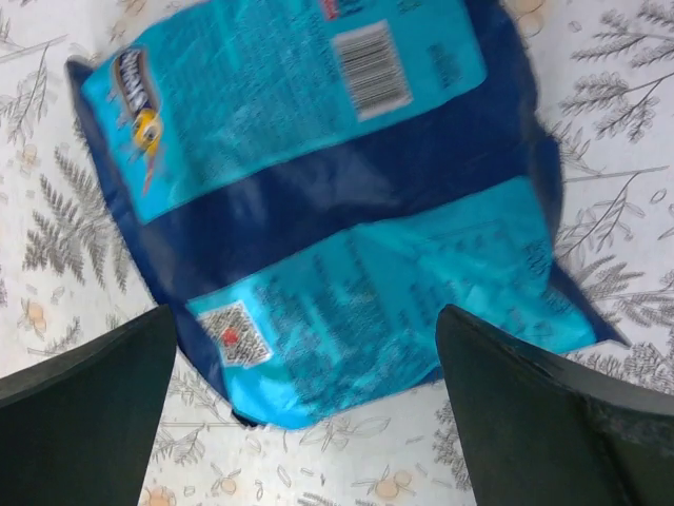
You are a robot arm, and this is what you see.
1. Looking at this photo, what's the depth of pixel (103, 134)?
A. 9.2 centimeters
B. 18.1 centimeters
B
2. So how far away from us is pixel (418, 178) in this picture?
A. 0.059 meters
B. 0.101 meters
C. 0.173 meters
C
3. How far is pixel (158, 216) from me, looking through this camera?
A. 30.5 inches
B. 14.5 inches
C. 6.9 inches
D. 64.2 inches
C
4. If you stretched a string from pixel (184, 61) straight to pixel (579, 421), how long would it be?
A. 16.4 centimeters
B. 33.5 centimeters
A
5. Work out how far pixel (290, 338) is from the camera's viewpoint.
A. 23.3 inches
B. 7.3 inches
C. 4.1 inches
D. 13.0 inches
B
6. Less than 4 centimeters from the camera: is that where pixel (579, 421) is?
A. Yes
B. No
B
